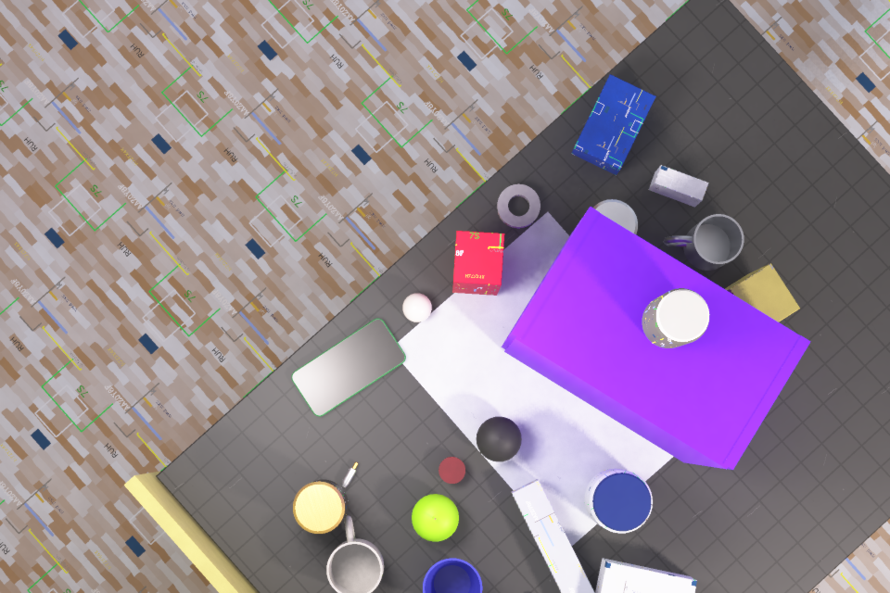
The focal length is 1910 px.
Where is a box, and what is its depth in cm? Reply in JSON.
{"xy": [678, 186], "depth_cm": 276.0}
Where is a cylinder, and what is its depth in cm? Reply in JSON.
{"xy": [451, 470], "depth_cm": 279.0}
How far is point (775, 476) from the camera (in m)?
2.81
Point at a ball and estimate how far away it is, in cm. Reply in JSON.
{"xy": [416, 308], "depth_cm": 278.4}
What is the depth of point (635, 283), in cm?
240.8
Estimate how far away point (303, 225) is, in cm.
376.5
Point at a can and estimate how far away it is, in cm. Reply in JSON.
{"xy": [320, 506], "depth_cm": 269.8}
